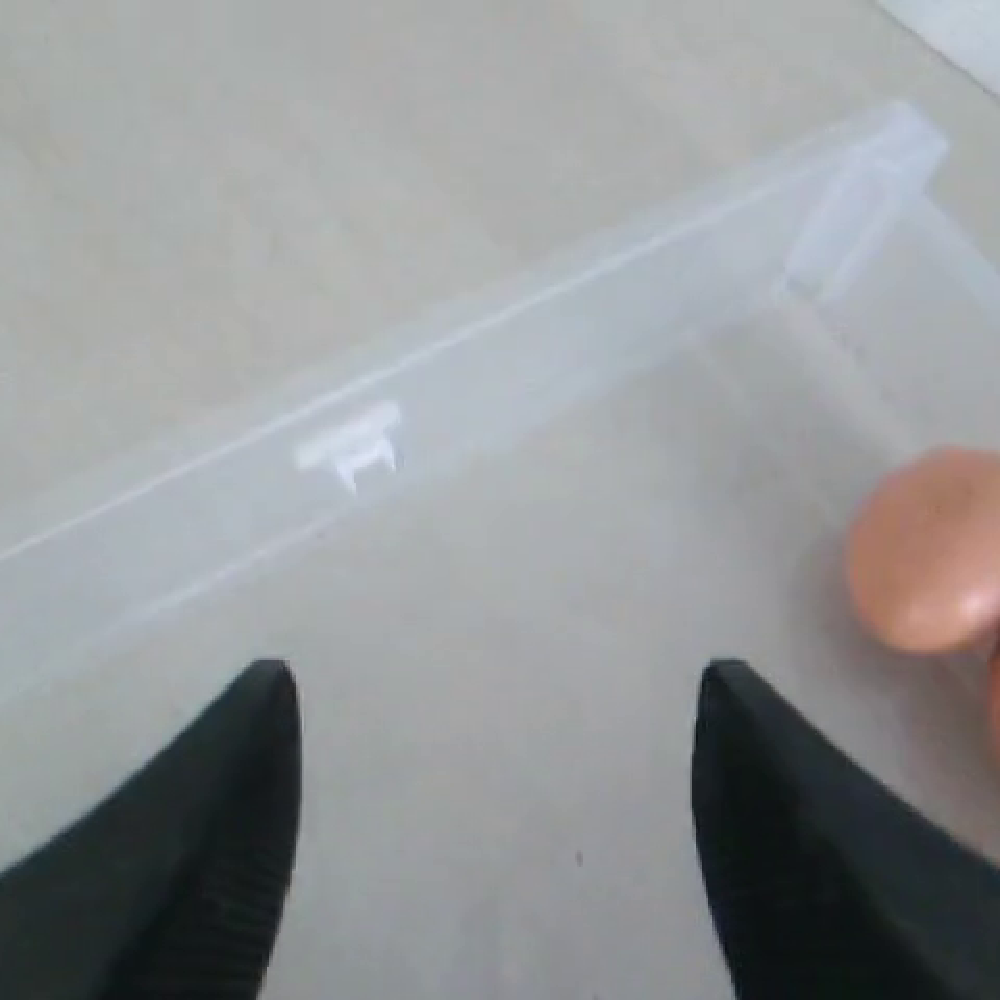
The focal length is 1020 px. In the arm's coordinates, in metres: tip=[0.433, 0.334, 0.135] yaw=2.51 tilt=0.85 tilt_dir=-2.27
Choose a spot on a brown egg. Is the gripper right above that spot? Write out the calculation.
Brown egg: at (948, 536)
Going straight down, the gripper lands at: (447, 902)
Gap right in the picture: about 0.116 m
Gap up in the picture: about 0.081 m
Picture right, in the arm's axes = (cos(yaw), sin(yaw)) = (cos(2.51), sin(2.51)) = (-0.807, 0.590)
Picture up, in the arm's axes = (-sin(yaw), cos(yaw)) = (-0.590, -0.807)
Move = gap right * picture right + gap up * picture up = 0.116 * (-0.807, 0.590) + 0.081 * (-0.590, -0.807) = (-0.141, 0.003) m
New position = tip + move = (0.433, 0.334) + (-0.141, 0.003) = (0.292, 0.337) m
Length of the move = sqrt((-0.141)^2 + 0.003^2) = 0.141 m
Lined up (within 0.02 m)? 0.141 >= 0.02, so no
